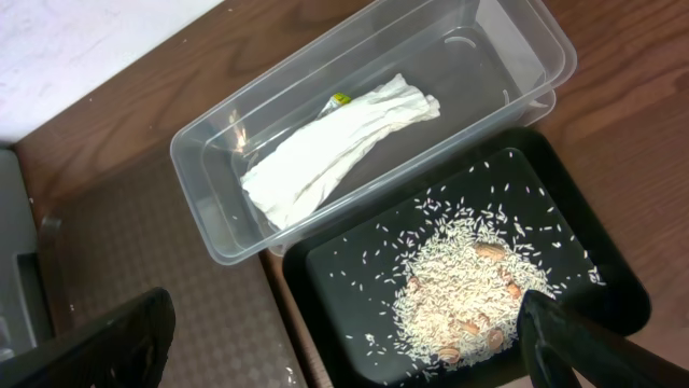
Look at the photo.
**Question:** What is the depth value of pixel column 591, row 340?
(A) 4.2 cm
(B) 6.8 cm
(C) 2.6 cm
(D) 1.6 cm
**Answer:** B

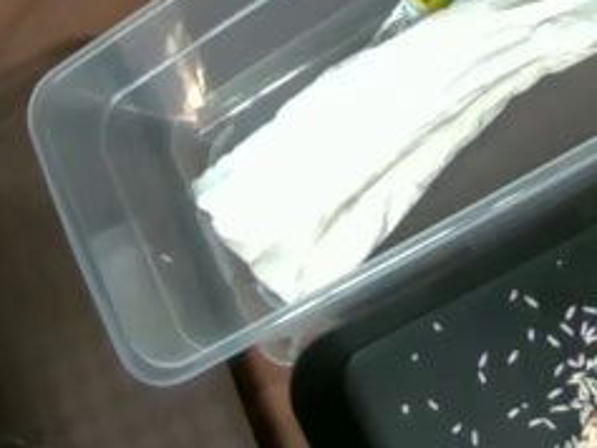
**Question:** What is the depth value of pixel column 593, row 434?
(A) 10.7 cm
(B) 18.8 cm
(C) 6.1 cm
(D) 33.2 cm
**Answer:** D

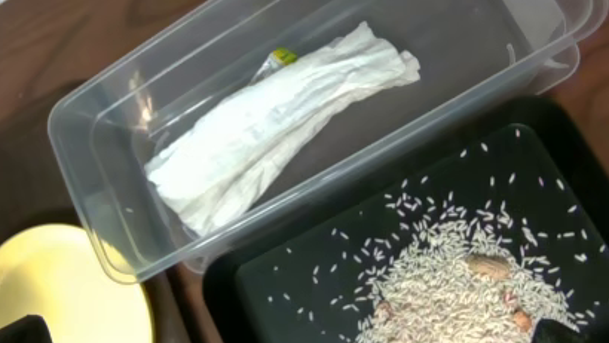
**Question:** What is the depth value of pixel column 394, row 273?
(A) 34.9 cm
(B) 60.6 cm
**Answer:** A

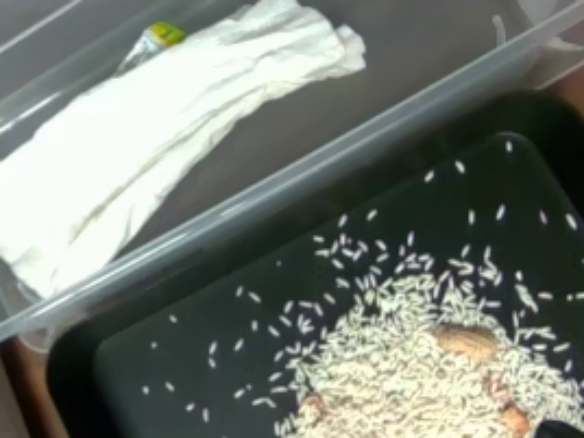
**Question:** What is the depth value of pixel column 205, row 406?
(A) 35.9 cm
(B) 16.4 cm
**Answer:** A

